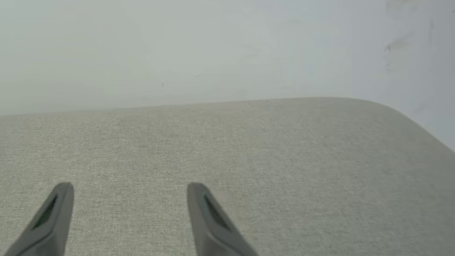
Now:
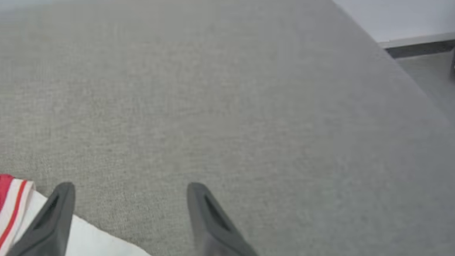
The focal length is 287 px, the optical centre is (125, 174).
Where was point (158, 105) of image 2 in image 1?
[292, 203]
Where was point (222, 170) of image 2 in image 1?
out of view
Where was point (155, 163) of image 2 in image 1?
[301, 255]
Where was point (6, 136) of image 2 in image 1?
[154, 212]
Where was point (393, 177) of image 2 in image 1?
out of view
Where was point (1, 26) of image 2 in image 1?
[132, 120]
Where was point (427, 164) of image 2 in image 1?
out of view
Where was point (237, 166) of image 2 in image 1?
out of view
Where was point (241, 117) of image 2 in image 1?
[374, 223]
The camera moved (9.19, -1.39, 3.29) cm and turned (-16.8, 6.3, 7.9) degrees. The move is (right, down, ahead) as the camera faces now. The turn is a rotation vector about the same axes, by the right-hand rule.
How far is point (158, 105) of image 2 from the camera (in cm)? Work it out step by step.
Same point in image 1: (292, 203)
Lens distortion: small
Without the rotation = (292, 203) rotated by (16.8, -6.3, -7.9) degrees = (252, 98)
Disparity in x = 252 - 158 = 94 px
Pixels from centre = 252 - 125 = 127 px
Depth = (focal length * move right - pixels from centre * move ahead) / disparity = (287 * 9.19 - 127 * 3.29) / 94 = (2637.53 - 417.83) / 94 = 2219.7 / 94 = 23.6 cm
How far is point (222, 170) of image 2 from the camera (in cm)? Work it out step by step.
Same point in image 1: out of view, so can't triangulate
Depth by eye ≈ 19.8 cm
